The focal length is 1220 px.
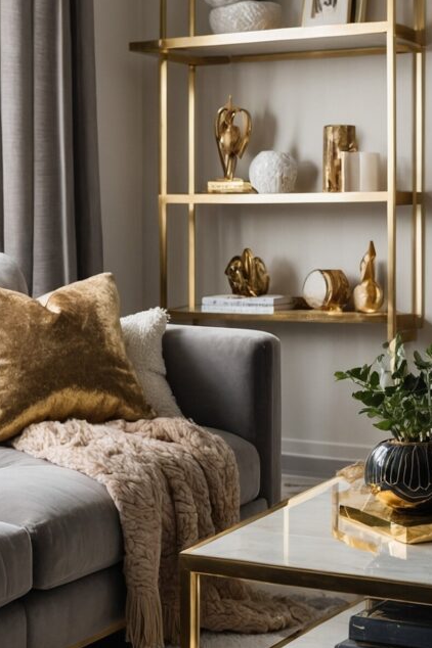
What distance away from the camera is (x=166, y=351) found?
342 centimetres

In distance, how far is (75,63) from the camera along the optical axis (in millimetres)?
4418

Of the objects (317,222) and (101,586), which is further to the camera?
(317,222)

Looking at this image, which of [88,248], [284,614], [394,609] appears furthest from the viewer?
[88,248]

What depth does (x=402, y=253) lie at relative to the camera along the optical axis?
460 centimetres

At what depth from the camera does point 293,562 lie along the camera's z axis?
6.82 ft

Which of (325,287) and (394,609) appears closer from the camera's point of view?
(394,609)

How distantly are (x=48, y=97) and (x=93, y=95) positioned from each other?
0.86ft

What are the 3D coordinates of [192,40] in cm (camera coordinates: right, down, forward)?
(-9, -108, 459)

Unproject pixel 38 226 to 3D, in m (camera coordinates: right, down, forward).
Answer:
(-0.61, -0.34, 4.17)

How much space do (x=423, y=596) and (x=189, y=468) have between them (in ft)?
3.22

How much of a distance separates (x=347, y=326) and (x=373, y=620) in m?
2.60

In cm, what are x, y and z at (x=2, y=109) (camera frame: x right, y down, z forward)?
(-71, -72, 402)

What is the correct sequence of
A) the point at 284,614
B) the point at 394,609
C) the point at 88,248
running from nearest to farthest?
the point at 394,609 < the point at 284,614 < the point at 88,248

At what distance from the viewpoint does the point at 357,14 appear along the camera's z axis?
14.9ft

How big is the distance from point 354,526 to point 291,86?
282 centimetres

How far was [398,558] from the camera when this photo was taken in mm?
2090

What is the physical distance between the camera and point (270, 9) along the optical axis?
457cm

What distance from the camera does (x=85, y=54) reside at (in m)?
4.41

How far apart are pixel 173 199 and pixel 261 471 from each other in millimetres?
1734

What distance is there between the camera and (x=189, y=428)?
302 cm

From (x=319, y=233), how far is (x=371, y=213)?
232mm
